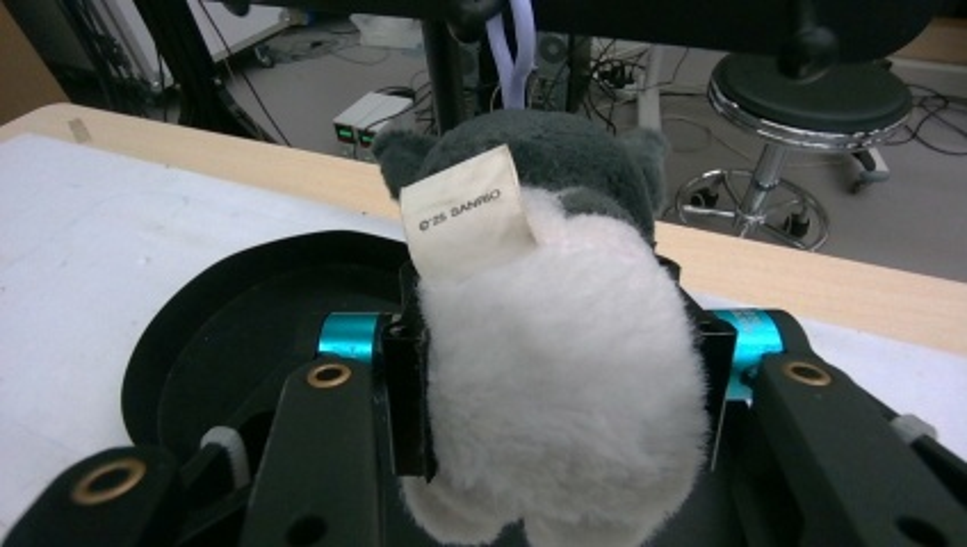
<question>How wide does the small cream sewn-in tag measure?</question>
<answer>0.8 inches</answer>
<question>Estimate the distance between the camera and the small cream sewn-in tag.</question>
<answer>3.2 inches</answer>
